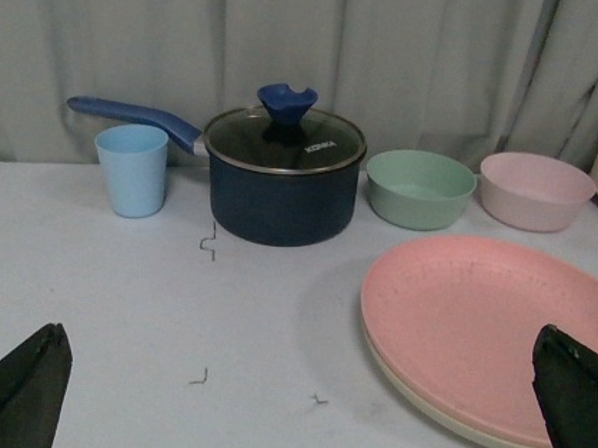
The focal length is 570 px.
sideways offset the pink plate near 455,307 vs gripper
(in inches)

7.1 inches to the right or so.

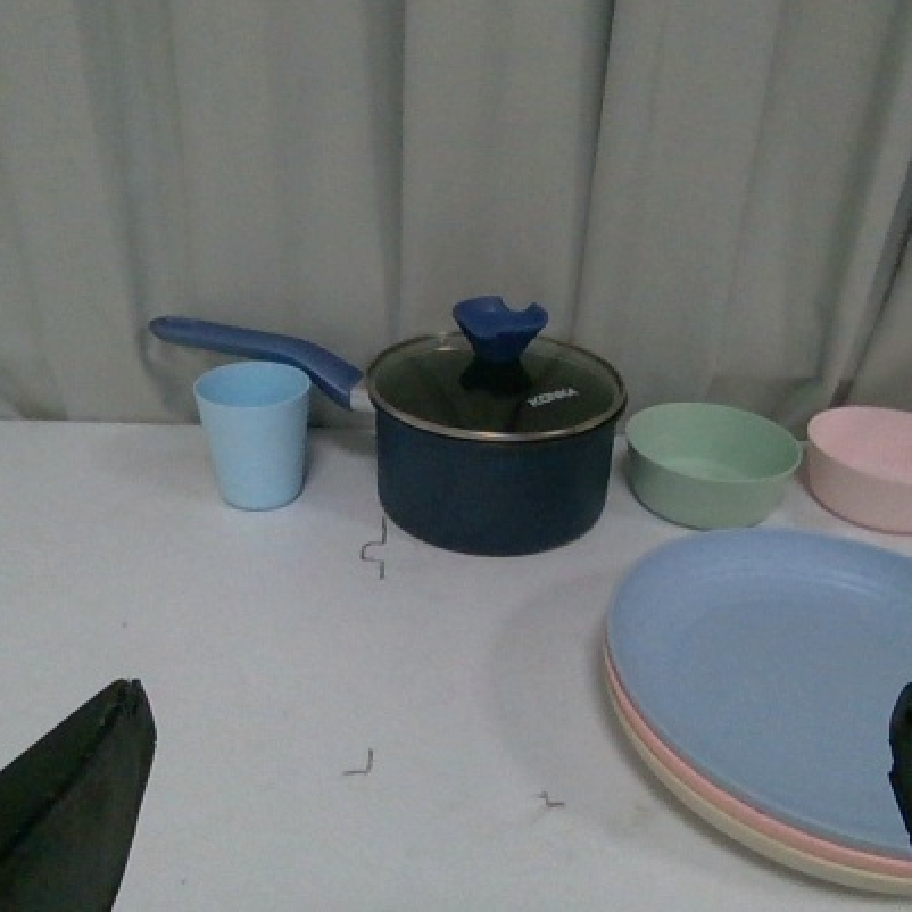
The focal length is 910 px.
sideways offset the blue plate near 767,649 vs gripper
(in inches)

7.1 inches to the right or so.

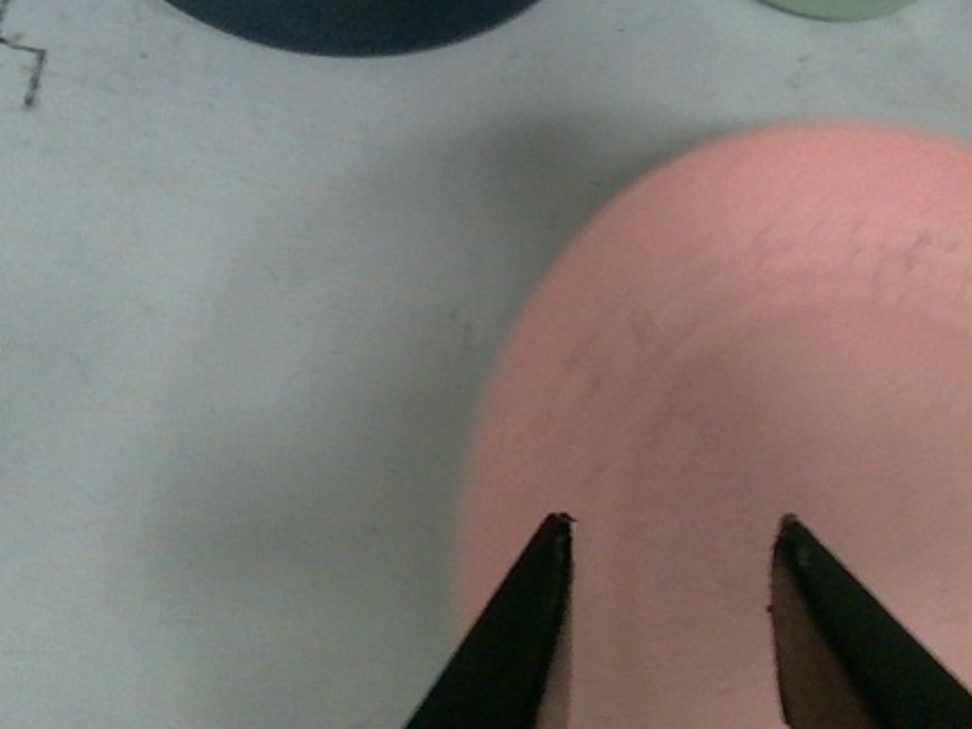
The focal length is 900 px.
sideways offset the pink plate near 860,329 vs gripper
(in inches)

2.6 inches to the right or so.

